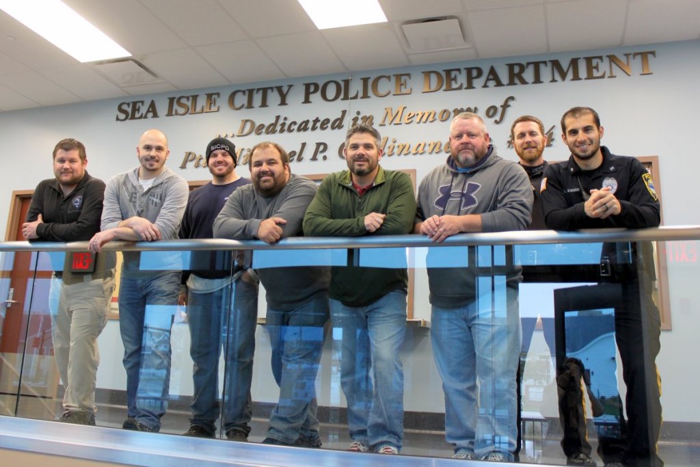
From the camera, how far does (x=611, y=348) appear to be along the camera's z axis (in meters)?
2.44

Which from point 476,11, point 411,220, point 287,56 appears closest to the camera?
point 411,220

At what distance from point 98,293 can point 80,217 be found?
1.77 feet

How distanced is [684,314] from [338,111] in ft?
14.1

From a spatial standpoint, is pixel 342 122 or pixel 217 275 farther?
pixel 342 122

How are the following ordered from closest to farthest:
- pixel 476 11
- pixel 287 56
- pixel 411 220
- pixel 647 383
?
pixel 647 383, pixel 411 220, pixel 476 11, pixel 287 56

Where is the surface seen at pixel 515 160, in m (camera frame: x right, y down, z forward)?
(1.47, -0.65, 5.41)

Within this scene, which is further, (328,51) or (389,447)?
(328,51)

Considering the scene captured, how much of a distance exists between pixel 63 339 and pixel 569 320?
2.66 metres

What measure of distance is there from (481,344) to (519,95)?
3.62 m

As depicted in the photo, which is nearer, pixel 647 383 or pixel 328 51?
pixel 647 383

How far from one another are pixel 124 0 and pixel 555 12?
3495mm

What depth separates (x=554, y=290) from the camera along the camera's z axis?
2506 mm

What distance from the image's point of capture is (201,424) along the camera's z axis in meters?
2.96

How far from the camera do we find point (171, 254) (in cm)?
318

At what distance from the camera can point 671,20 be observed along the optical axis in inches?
193

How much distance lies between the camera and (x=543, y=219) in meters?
3.07

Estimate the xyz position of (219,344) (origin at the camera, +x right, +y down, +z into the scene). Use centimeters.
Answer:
(-63, 54, 296)

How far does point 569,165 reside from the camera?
2891 millimetres

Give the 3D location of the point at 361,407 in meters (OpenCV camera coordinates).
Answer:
(0.05, 0.77, 2.70)

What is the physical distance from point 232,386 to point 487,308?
1.26 m

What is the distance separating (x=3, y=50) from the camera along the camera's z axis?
5961mm

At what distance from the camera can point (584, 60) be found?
215 inches
